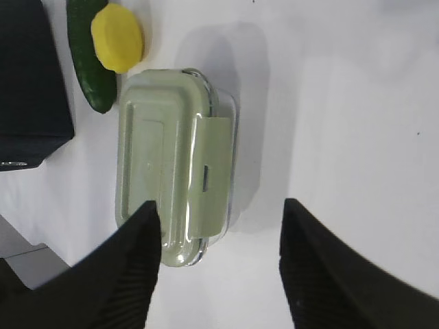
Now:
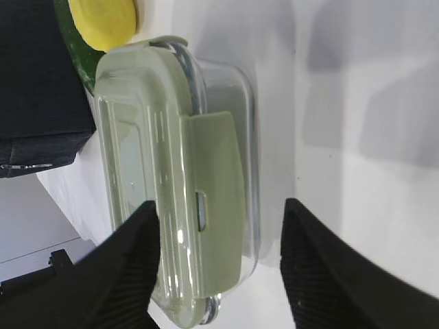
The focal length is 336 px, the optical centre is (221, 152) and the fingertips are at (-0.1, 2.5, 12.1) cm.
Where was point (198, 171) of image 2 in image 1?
[208, 152]
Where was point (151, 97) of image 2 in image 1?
[182, 104]
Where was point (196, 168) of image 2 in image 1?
[207, 150]
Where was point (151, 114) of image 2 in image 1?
[180, 114]
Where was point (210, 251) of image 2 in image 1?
[207, 206]
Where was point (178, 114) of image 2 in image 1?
[200, 115]
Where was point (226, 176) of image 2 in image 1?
[223, 159]
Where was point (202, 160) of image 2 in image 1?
[211, 146]
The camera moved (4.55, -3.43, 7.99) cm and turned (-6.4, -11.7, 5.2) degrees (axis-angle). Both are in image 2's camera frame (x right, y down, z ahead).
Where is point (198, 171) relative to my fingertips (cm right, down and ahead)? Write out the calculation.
Match in image 1: (208, 152)
Lens distortion: small
Corrected for the turn = (208, 152) rotated by (6.4, 11.7, -5.2) degrees = (276, 112)
Parallax in x = 276 - 198 = 78 px
Pixels from centre = 276 - 221 = 55 px
Depth = (focal length * move right - pixels from centre * move ahead) / parallax = (336 * 4.55 - 55 * 7.99) / 78 = (1528.8 - 439.45) / 78 = 1089.35 / 78 = 14.0 cm
Right of the camera = (x - centre x) * depth / focal length = (198 - 221) * 14.0 / 336 = -1.0 cm
Down from the camera = (y - centre y) * depth / focal length = (171 - 152) * 14.0 / 336 = 0.8 cm
From the fingertips = (right, down, depth) - fingertips = (-1.0, 0.8, 14.0) - (-0.1, 2.5, 12.1) = (-0.9, -1.7, 1.9) cm
Between the fingers? no
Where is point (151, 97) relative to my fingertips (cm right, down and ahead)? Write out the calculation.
Match in image 1: (182, 104)
Lens distortion: small
Corrected for the turn = (182, 104) rotated by (6.4, 11.7, -5.2) degrees = (245, 66)
Parallax in x = 245 - 151 = 94 px
Pixels from centre = 245 - 221 = 24 px
Depth = (focal length * move right - pixels from centre * move ahead) / parallax = (336 * 4.55 - 24 * 7.99) / 94 = (1528.8 - 191.76) / 94 = 1337.04 / 94 = 14.2 cm
Right of the camera = (x - centre x) * depth / focal length = (151 - 221) * 14.2 / 336 = -3.0 cm
Down from the camera = (y - centre y) * depth / focal length = (97 - 152) * 14.2 / 336 = -2.3 cm
From the fingertips = (right, down, depth) - fingertips = (-3.0, -2.3, 14.2) - (-0.1, 2.5, 12.1) = (-2.9, -4.8, 2.1) cm
Between the fingers? no
